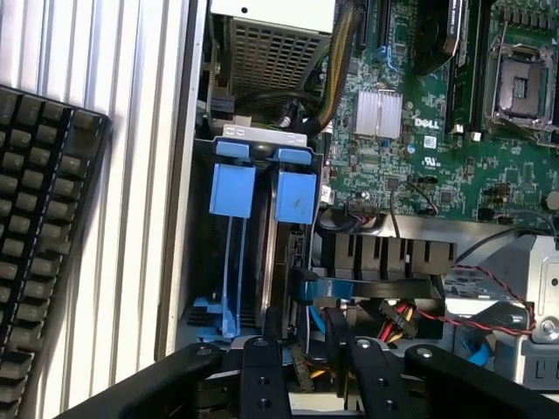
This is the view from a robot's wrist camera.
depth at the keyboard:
28.2 cm.
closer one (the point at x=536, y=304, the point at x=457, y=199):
The point at x=536, y=304.
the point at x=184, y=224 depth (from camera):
16.1 cm.
